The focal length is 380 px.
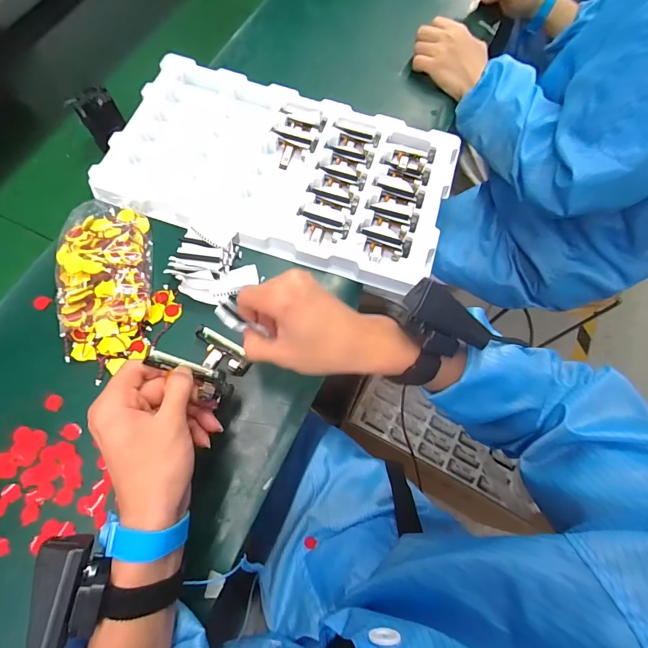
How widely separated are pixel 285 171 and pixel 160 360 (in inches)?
12.48

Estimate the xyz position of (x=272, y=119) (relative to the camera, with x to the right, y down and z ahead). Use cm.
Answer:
(-7.4, -28.8, 52.6)

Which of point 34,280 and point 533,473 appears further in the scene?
point 34,280

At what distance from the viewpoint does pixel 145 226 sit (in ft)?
1.473

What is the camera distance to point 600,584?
0.712 ft

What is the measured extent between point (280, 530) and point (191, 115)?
59.6cm

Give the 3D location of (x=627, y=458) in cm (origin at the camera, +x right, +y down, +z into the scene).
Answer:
(21.6, 9.6, 28.2)

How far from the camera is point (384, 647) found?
0.236 meters

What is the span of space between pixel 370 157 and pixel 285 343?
0.328 metres

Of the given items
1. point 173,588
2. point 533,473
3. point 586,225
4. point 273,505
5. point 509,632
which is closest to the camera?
point 509,632

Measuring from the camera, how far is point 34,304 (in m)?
0.409

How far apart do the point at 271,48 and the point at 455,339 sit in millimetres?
551

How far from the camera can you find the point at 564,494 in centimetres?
29.5

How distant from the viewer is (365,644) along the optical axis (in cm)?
24.1

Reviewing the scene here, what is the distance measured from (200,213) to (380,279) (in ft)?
0.776

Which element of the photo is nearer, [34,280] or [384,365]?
[384,365]

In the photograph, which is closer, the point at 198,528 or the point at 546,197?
the point at 198,528

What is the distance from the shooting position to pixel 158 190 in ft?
1.526

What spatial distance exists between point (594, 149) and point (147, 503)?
56.5 cm

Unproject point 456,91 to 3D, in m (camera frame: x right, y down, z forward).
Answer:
(0.195, -0.346, 0.571)

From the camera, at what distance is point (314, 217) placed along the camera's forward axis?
476 mm

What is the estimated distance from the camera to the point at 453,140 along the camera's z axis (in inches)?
20.92

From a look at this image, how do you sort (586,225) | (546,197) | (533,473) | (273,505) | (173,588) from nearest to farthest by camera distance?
(173,588) < (533,473) < (546,197) < (273,505) < (586,225)
